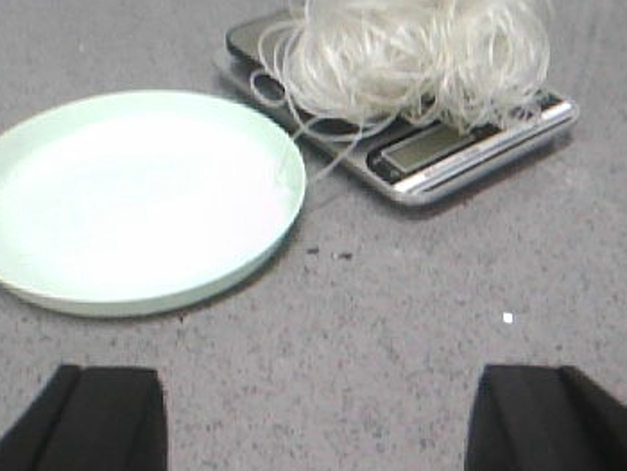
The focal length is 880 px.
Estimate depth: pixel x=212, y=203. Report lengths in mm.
476
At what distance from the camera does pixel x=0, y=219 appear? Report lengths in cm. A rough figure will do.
46
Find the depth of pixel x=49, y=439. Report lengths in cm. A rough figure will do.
10
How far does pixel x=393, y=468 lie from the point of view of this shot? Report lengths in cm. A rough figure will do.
35
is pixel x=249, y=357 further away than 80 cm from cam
No
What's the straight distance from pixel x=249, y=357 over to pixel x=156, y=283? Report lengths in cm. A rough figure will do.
6
